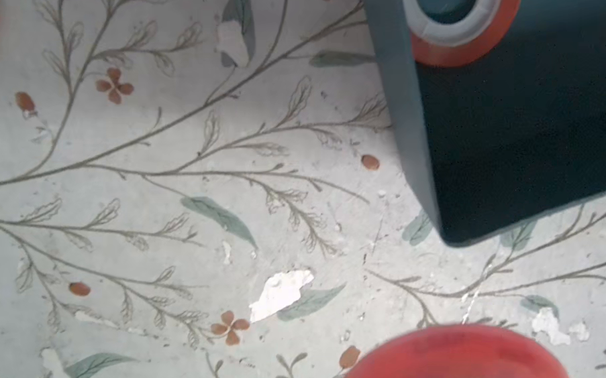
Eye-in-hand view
Question: Please report the distance between the lens and the spot at 296,305.
1. 4.6 inches
2. 13.3 inches
3. 7.8 inches
Answer: 3

Question: From the camera's point of view, which is nearer: the spot at 339,70 or the spot at 70,366?
1. the spot at 339,70
2. the spot at 70,366
Answer: 1

Question: How far is the spot at 154,86 from where the picture was taken?
1. 20.2 inches
2. 7.1 inches
3. 12.0 inches
4. 4.2 inches
Answer: 2

Question: Tell me the distance from the viewpoint to the spot at 153,183.
1. 7.5 inches
2. 4.0 inches
3. 2.1 inches
Answer: 1

Question: Give the depth of the spot at 319,257 relative to the camera.
1. 15.3 inches
2. 7.6 inches
Answer: 2

Question: Find the distance between the spot at 141,224 and the camera.
1. 7.7 inches
2. 14.4 inches
Answer: 1

